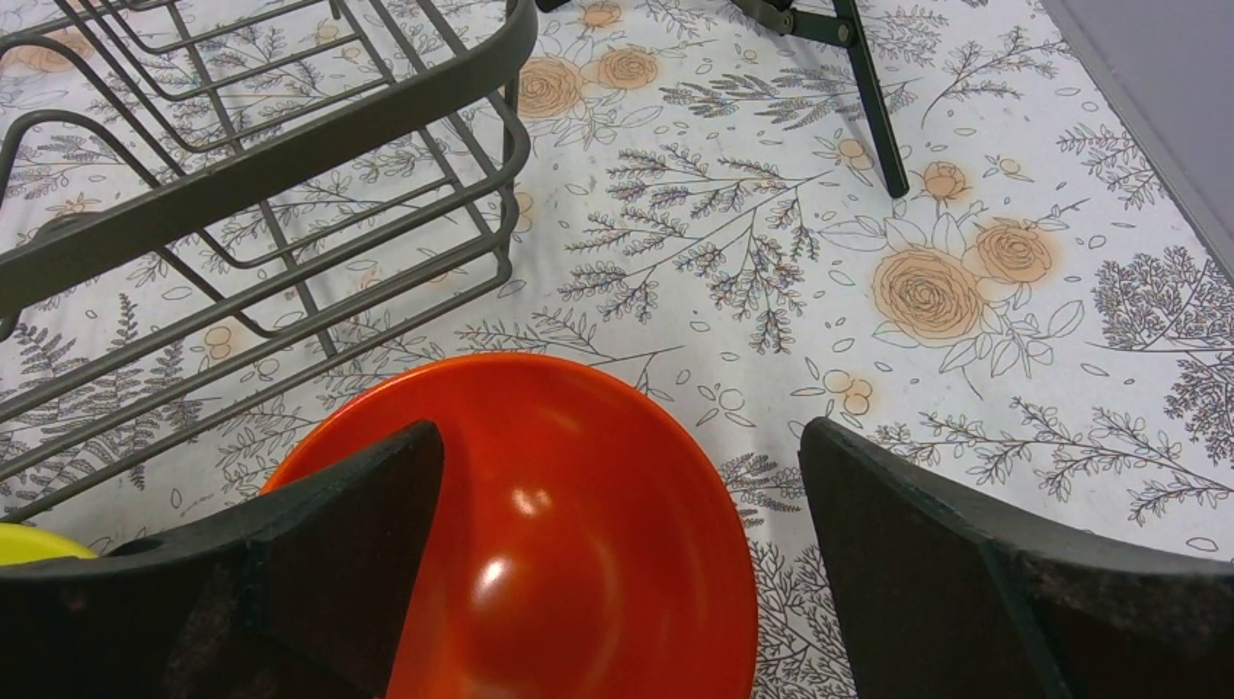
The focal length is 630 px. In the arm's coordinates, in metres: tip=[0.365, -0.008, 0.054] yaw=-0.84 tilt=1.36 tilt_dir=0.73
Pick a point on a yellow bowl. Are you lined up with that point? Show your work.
Yellow bowl: pixel (32, 545)
Going straight down, the gripper lands at: (619, 433)
Error right in the image ≈ -0.130 m
Error up in the image ≈ -0.026 m
Image right, in the arm's axes = (cos(yaw), sin(yaw)) = (cos(-0.84), sin(-0.84)) = (0.667, -0.745)
Image up, in the arm's axes = (-sin(yaw), cos(yaw)) = (0.745, 0.667)
Move = error right × image right + error up × image up = -0.130 × (0.667, -0.745) + (-0.026) × (0.745, 0.667) = (-0.106, 0.080) m
Target = tip + move = (0.365, -0.008) + (-0.106, 0.080) = (0.259, 0.072) m
Length of the move = √((-0.106)² + 0.080²) = 0.133 m
Lined up (within 0.02 m)? 0.133 ≥ 0.02, so no
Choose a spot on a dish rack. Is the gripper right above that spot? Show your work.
Dish rack: pixel (169, 69)
Going straight down, the gripper lands at: (619, 433)
Error right in the image ≈ -0.205 m
Error up in the image ≈ 0.192 m
Image right, in the arm's axes = (cos(yaw), sin(yaw)) = (cos(-0.84), sin(-0.84)) = (0.667, -0.745)
Image up, in the arm's axes = (-sin(yaw), cos(yaw)) = (0.745, 0.667)
Move = error right × image right + error up × image up = -0.205 × (0.667, -0.745) + 0.192 × (0.745, 0.667) = (0.006, 0.281) m
Target = tip + move = (0.365, -0.008) + (0.006, 0.281) = (0.371, 0.273) m
Length of the move = √(0.006² + 0.281²) = 0.281 m
Lined up (within 0.02 m)? 0.281 ≥ 0.02, so no
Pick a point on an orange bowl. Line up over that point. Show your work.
Orange bowl: pixel (584, 593)
Going straight down, the gripper lands at: (619, 433)
Error right in the image ≈ -0.010 m
Error up in the image ≈ -0.032 m
Image right, in the arm's axes = (cos(yaw), sin(yaw)) = (cos(-0.84), sin(-0.84)) = (0.667, -0.745)
Image up, in the arm's axes = (-sin(yaw), cos(yaw)) = (0.745, 0.667)
Move = error right × image right + error up × image up = -0.010 × (0.667, -0.745) + (-0.032) × (0.745, 0.667) = (-0.031, -0.014) m
Target = tip + move = (0.365, -0.008) + (-0.031, -0.014) = (0.334, -0.022) m
Length of the move = √((-0.031)² + (-0.014)²) = 0.034 m
Lined up before the move (within 0.02 m)? 0.034 ≥ 0.02, so no
